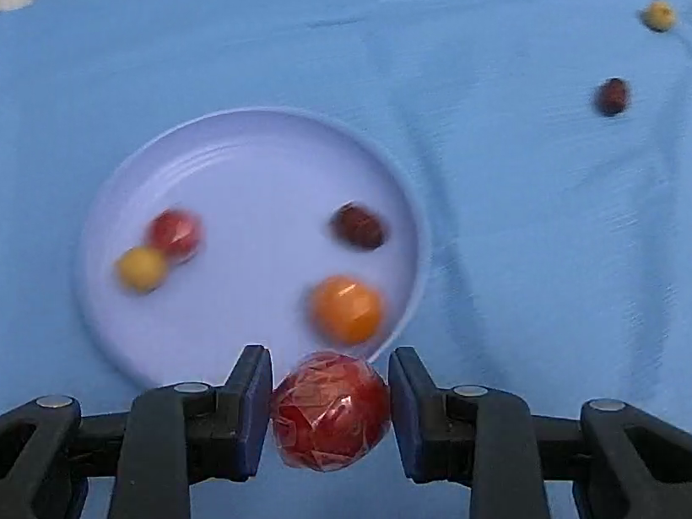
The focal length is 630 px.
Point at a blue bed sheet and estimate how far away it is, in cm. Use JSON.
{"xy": [521, 237], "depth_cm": 37.5}
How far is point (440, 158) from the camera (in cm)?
41.2
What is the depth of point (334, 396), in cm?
13.2
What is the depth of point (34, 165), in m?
0.410
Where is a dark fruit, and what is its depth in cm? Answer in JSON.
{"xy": [612, 95], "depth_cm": 43.1}
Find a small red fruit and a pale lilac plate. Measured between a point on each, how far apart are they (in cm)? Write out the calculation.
Small red fruit: at (175, 232), depth ≈ 35.2 cm
Pale lilac plate: at (116, 228), depth ≈ 36.5 cm
Difference across the image ≈ 4.0 cm
Depth difference = 36.5 - 35.2 = 1.3 cm
Straight-line distance = √(difference across the image² + depth difference²) = √(4.0² + 1.3²) = 4.2 cm
